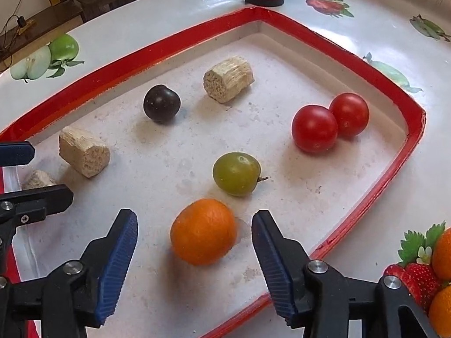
(1) Suppose the image were accidentally flipped horizontally. Would the dark plum at x=162, y=104 then show up to the right or left of the worktop at x=375, y=33?
a. left
b. right
Solution: b.
(2) A list of the two items meant to run from left to right was accidentally written right to left. Which item heads that mistaken list, the green grape at x=236, y=173 or the worktop at x=375, y=33?
a. the green grape
b. the worktop
Solution: b.
(3) Scanning this photo from top to bottom, which do you reach first, the dark plum at x=162, y=104 or the worktop at x=375, y=33?
a. the dark plum
b. the worktop
Solution: b.
(4) Assuming the lens faces north, is the dark plum at x=162, y=104 east or west of the green grape at x=236, y=173?
a. west
b. east
Solution: a.
(5) When painting this scene from back to front, would the green grape at x=236, y=173 be painted before the worktop at x=375, y=33?
a. yes
b. no
Solution: b.
